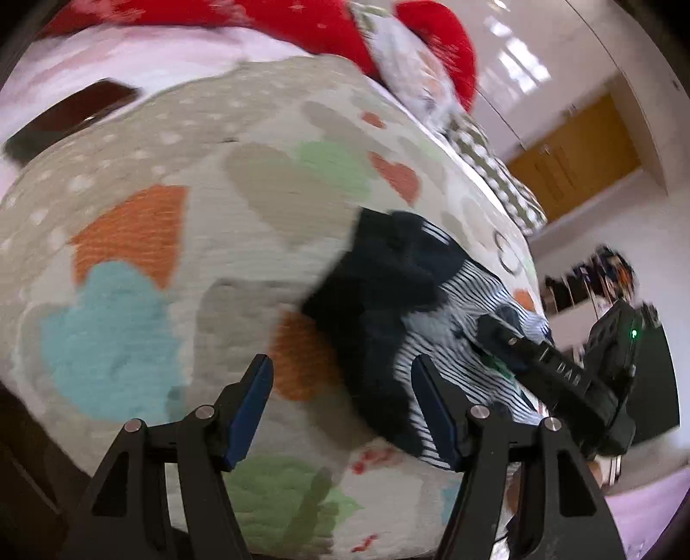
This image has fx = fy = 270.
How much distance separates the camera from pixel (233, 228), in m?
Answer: 0.169 m, roughly.
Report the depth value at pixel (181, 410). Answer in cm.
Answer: Depth: 10.8 cm.
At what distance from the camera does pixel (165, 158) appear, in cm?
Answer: The depth is 15.4 cm.
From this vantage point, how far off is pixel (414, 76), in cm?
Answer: About 46.7 cm from the camera.
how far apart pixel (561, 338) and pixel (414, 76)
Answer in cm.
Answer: The distance is about 168.2 cm.
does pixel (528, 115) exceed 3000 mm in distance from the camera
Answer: no
